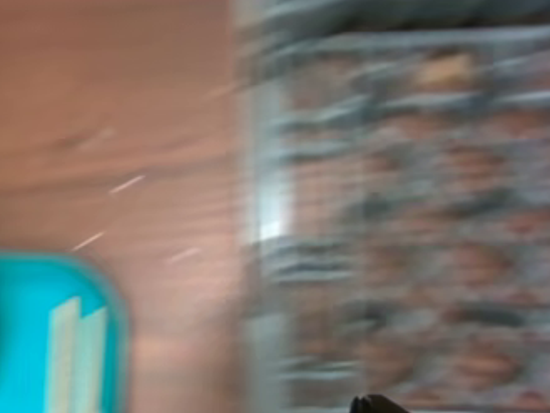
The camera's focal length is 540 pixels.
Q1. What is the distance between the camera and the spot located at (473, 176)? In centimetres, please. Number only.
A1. 33.1

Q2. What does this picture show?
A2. A blurry view of a reddish-brown wood-like surface with part of a turquoise object holding two pale strips at the lower left, and a large clear or grey object with rows of brownish shapes on the right.

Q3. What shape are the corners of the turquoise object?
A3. The visible corner is rounded.

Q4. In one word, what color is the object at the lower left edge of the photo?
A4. Turquoise

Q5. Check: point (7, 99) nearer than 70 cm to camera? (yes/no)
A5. Yes.

